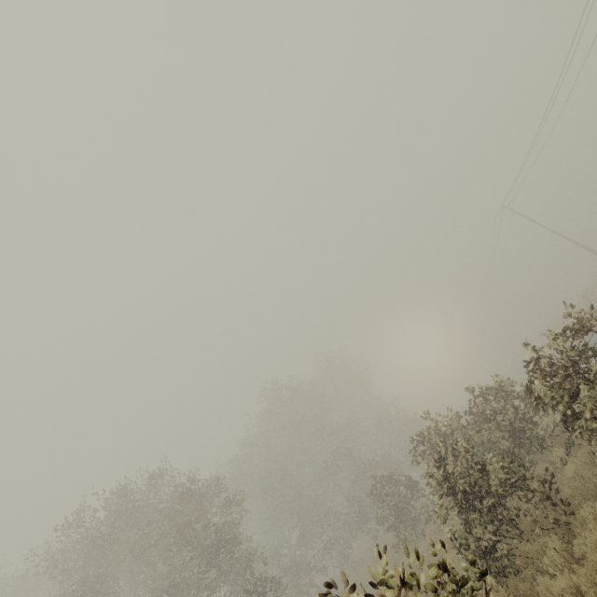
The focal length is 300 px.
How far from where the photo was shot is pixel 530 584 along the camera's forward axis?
6.00m

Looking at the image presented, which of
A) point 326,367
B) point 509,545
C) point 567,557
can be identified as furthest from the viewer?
point 326,367

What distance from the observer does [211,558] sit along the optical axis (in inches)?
500

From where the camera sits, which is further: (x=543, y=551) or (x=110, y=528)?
(x=110, y=528)

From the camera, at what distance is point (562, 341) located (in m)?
6.48

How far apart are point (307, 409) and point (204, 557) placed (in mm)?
18408

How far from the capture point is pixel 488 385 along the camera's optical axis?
10805 millimetres

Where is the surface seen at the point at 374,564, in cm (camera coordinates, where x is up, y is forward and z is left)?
(-1620, 1816, -462)

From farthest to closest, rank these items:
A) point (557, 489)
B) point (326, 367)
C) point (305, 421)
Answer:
point (326, 367) → point (305, 421) → point (557, 489)

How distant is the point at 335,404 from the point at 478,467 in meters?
33.2

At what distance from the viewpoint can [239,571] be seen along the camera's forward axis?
49.2 feet

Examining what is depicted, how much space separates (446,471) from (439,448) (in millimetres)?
559

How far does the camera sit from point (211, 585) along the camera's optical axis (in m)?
13.6

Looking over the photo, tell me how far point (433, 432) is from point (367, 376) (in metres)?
30.0

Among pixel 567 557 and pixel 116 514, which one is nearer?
pixel 567 557

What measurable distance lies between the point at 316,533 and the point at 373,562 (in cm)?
650

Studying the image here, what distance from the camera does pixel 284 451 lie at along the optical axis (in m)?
30.0

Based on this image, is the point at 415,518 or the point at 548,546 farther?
the point at 415,518

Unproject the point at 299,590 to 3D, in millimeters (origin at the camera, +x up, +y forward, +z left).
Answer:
(-22028, 22484, -105)

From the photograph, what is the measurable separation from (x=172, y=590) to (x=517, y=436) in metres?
15.9

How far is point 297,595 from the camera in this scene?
905 inches

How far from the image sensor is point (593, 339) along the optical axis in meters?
17.5

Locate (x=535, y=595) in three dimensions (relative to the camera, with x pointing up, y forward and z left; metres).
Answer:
(-5.84, 5.86, -4.66)
